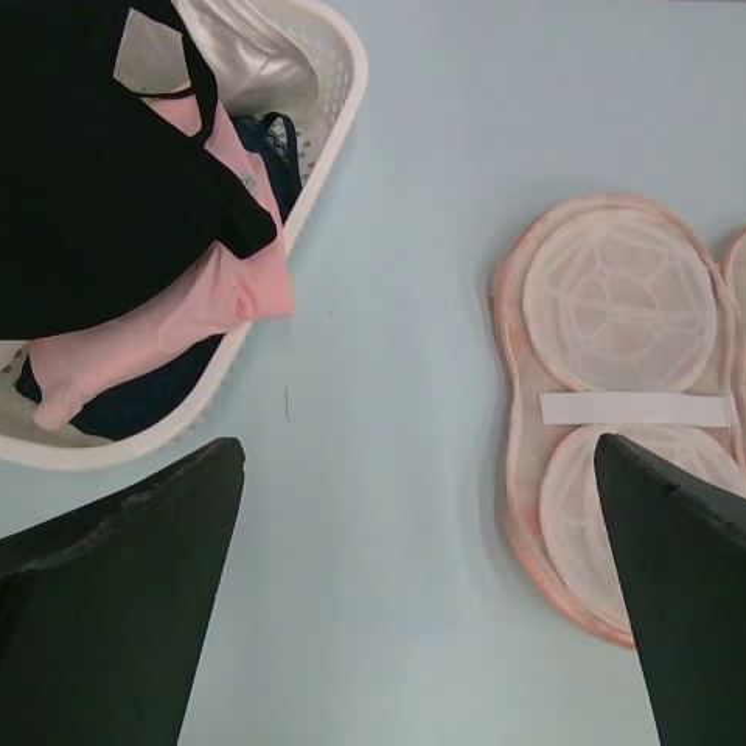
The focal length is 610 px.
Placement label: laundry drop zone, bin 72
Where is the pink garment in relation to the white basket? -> The pink garment is in the white basket, partly hanging over its rim.
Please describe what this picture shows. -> The picture shows two dark gripper fingers above a pale surface that holds a white basket of garments and a peach-coloured mesh item with round padded sections.
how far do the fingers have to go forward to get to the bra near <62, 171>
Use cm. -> Around 17.7 centimeters forward.
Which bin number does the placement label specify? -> Bin 72
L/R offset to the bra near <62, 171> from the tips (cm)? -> Close to 16.9 centimeters to the left.
